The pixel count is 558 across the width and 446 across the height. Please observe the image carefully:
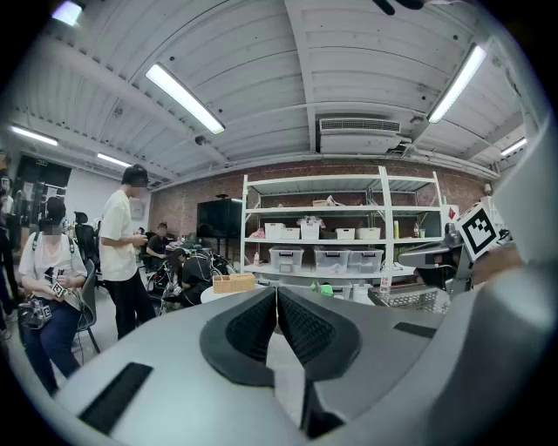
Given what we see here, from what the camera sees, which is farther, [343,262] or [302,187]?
[302,187]

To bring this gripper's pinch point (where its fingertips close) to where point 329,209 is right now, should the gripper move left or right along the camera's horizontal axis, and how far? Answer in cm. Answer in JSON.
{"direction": "right", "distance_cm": 65.0}

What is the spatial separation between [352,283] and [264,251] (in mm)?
1600

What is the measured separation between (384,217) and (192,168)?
4.546 metres

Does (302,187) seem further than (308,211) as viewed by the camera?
Yes

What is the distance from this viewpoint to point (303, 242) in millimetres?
1662

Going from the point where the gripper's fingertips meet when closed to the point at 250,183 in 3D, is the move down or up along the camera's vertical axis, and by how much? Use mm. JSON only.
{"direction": "up", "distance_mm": 686}

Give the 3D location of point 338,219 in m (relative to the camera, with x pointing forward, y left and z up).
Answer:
(2.135, -1.051, 0.091)

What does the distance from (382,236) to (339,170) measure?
1.425m

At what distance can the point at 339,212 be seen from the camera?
5.718 ft

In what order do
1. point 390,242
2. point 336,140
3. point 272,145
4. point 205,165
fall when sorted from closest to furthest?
point 390,242 → point 336,140 → point 272,145 → point 205,165

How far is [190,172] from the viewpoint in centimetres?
341.8

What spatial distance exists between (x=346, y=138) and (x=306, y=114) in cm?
73.5

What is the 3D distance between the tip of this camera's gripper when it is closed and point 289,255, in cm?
151.2

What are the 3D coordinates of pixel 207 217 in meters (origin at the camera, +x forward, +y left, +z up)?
(2.375, 1.345, 0.137)

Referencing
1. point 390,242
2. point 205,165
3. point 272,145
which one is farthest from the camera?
point 205,165

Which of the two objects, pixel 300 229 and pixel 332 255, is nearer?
pixel 332 255

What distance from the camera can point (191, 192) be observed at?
3.197m

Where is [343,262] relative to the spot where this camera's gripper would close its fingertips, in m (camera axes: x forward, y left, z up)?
(1.367, -0.806, -0.416)

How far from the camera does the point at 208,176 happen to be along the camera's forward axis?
3.067 m

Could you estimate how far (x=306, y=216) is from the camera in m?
1.813

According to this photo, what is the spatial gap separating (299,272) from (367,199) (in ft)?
5.608

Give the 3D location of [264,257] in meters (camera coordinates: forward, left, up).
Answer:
(2.472, 0.246, -0.636)

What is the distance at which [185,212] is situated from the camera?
3182mm

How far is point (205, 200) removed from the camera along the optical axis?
3.002 meters

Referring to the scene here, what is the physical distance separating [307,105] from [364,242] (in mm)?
1914

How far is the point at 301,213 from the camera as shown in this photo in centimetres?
203.5
